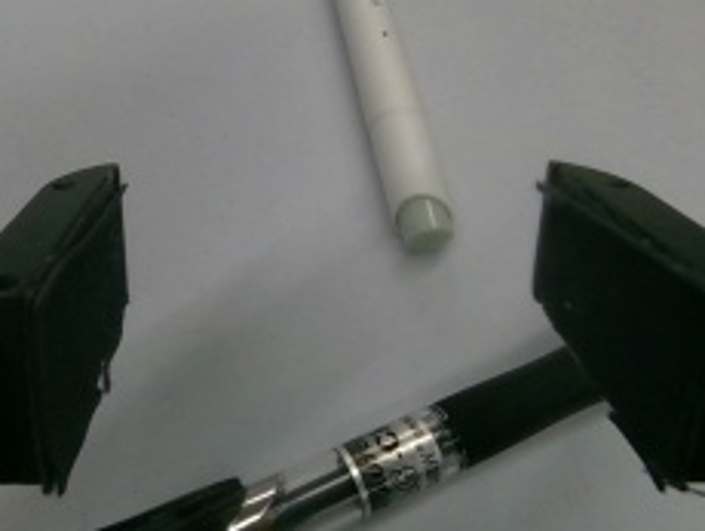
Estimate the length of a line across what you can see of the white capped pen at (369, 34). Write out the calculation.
Real span ≈ 1.2 cm
Edges: (343, 43), (393, 28)
Span in the image = √((393 - 343)² + (43 - 28)²) = 52 px
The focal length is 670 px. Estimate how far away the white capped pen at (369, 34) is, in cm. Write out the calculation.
Depth = focal length × real span / span in the image = 670 × 1.2 / 52 = 15.5 cm
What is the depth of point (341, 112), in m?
0.160
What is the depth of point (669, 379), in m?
0.070
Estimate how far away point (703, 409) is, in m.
0.066
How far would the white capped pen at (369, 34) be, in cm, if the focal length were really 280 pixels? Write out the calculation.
Depth = focal length × real span / span in the image = 280 × 1.2 / 52 = 6.5 cm
